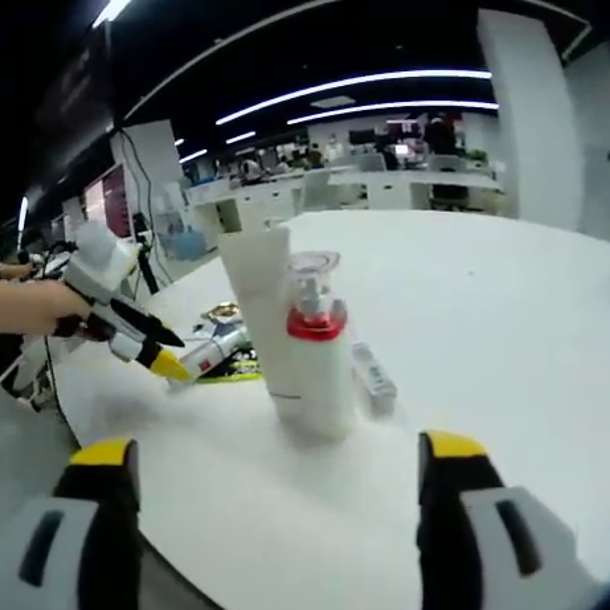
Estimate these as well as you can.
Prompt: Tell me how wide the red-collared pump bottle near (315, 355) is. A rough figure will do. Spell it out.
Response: Four centimetres

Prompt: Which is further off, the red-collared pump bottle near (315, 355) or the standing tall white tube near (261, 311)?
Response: The standing tall white tube

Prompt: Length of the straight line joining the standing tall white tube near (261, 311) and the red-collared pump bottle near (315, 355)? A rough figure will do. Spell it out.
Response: Six centimetres

